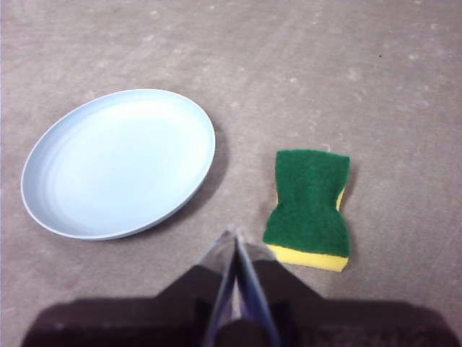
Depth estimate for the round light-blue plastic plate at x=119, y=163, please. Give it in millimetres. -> 359 mm
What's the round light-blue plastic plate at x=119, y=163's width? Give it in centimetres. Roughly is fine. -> 20 cm
